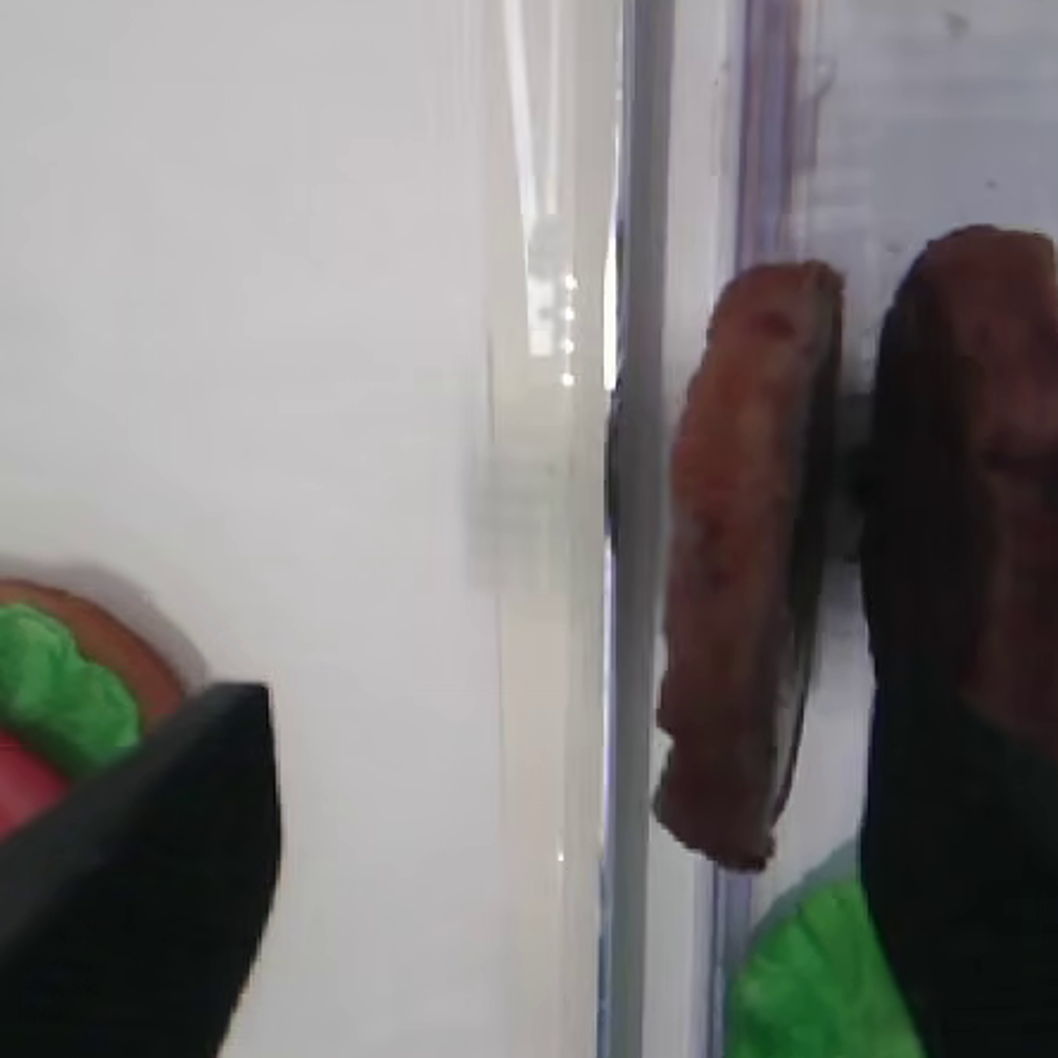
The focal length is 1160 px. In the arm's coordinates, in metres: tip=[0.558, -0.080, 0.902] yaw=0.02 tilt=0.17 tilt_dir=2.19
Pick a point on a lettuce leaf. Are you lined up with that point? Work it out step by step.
Lettuce leaf: pixel (826, 1009)
Going straight down, the gripper lands at: (621, 514)
Error right in the image ≈ 0.044 m
Error up in the image ≈ -0.097 m
Image right, in the arm's axes = (cos(yaw), sin(yaw)) = (cos(0.02), sin(0.02)) = (1.000, 0.020)
Image up, in the arm's axes = (-sin(yaw), cos(yaw)) = (-0.020, 1.000)
Move = error right · image right + error up · image up = 0.044 · (1.000, 0.020) + (-0.097) · (-0.020, 1.000) = (0.046, -0.096) m
New position = tip + move = (0.558, -0.080) + (0.046, -0.096) = (0.604, -0.176) m
Length of the move = √(0.046² + (-0.096)²) = 0.106 m
Lined up (within 0.02 m)? 0.106 ≥ 0.02, so no
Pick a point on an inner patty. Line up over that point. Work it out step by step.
Inner patty: pixel (750, 559)
Going straight down, the gripper lands at: (621, 514)
Error right in the image ≈ 0.020 m
Error up in the image ≈ 0.015 m (as if seen from straight overhead; perspective puts the point's pixel below the landing spot)
Image right, in the arm's axes = (cos(yaw), sin(yaw)) = (cos(0.02), sin(0.02)) = (1.000, 0.020)
Image up, in the arm's axes = (-sin(yaw), cos(yaw)) = (-0.020, 1.000)
Move = error right · image right + error up · image up = 0.020 · (1.000, 0.020) + 0.015 · (-0.020, 1.000) = (0.020, 0.015) m
New position = tip + move = (0.558, -0.080) + (0.020, 0.015) = (0.578, -0.065) m
Length of the move = √(0.020² + 0.015²) = 0.025 m
Lined up before the move (within 0.02 m)? 0.025 ≥ 0.02, so no
